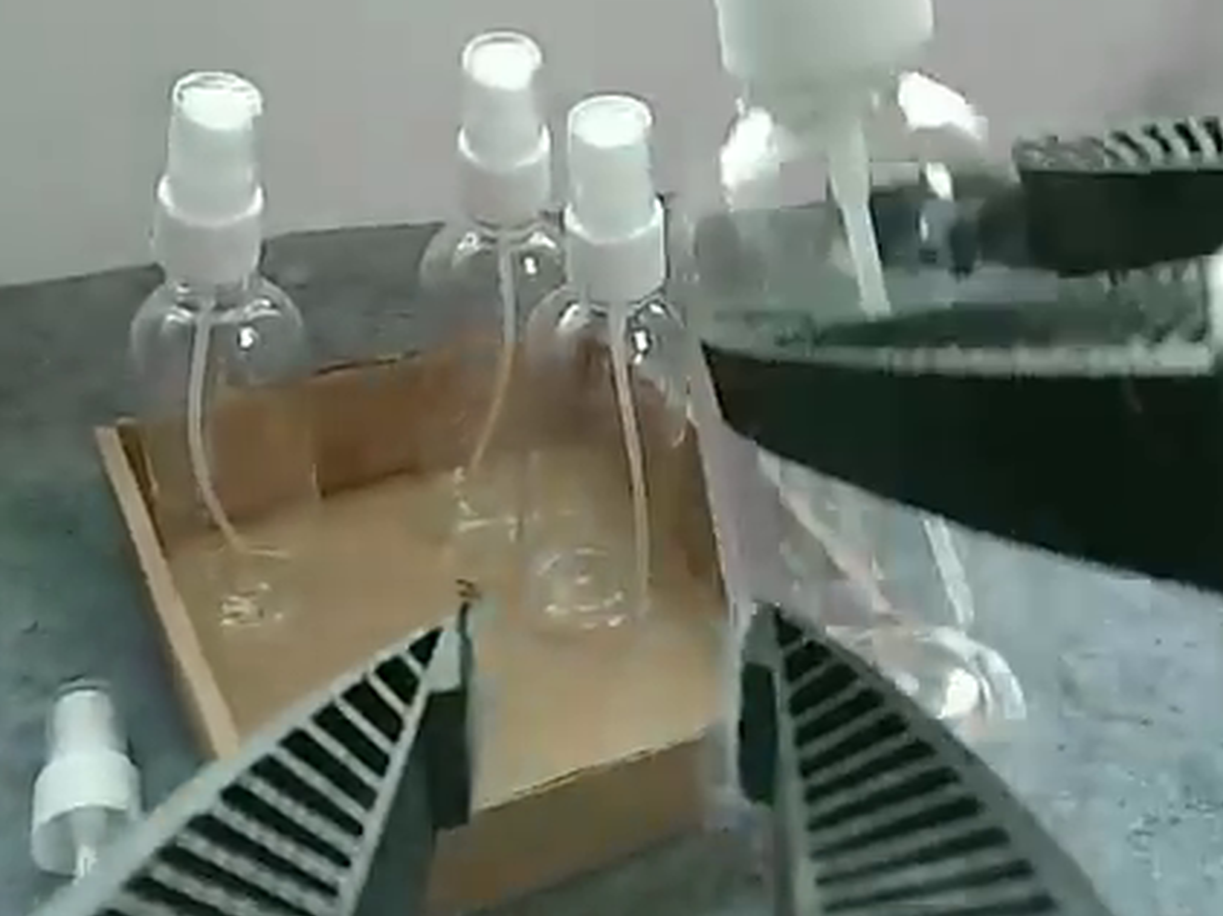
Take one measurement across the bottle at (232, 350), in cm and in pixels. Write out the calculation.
Actual size ≈ 3.9 cm
Endpoints: (133, 369), (304, 337)
Apparent size = √((304 - 133)² + (369 - 337)²) = 174 px
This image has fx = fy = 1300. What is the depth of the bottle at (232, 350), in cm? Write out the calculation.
Depth = focal length × actual size / apparent size = 1300 × 3.9 / 174 = 29.1 cm
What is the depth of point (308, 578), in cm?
35.7
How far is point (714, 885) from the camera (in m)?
0.288
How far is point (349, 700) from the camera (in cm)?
11.8
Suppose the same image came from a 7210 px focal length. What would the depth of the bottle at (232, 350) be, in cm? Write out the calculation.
Depth = focal length × actual size / apparent size = 7210 × 3.9 / 174 = 161.6 cm
